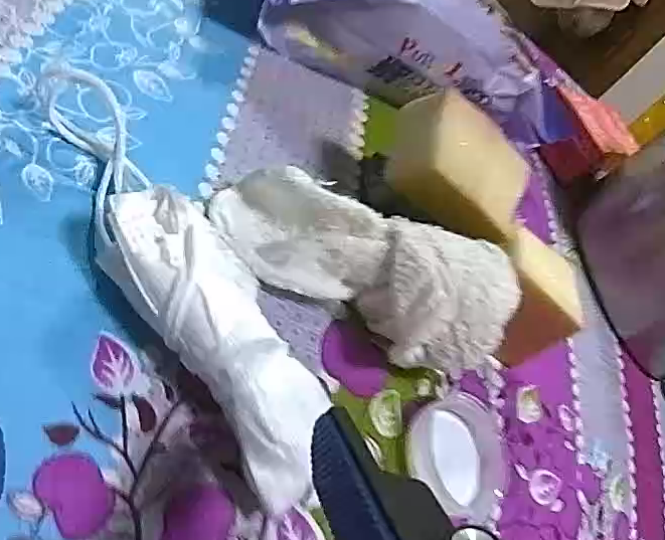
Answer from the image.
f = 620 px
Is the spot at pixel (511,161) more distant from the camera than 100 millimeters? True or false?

True

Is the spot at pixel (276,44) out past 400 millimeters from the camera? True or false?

False

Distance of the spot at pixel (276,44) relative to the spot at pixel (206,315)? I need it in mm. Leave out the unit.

157

